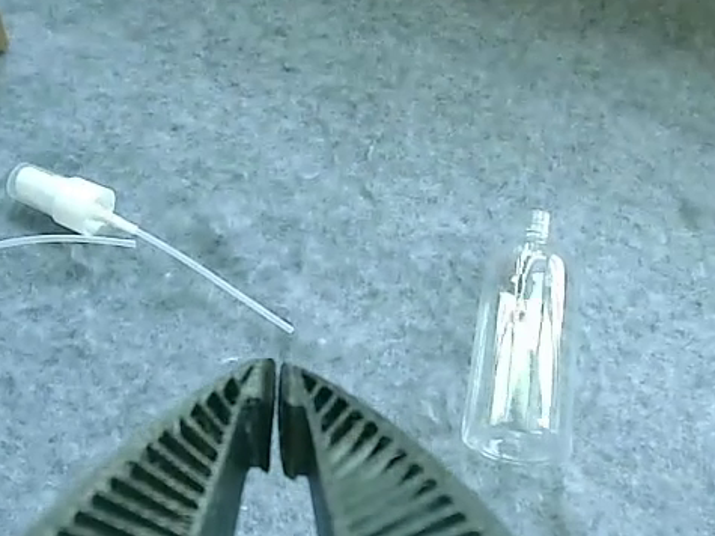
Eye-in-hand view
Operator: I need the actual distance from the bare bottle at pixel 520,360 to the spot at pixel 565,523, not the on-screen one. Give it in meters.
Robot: Roughly 0.07 meters.
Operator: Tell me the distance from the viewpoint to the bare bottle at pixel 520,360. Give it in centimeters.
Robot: It's about 31 centimeters away.
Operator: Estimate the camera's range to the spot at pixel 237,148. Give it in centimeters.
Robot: 33 centimeters, roughly.
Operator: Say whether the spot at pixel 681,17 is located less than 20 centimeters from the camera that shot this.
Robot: No
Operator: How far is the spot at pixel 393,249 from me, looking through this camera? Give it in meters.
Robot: Roughly 0.32 meters from the viewpoint.
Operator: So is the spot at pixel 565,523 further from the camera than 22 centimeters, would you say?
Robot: Yes
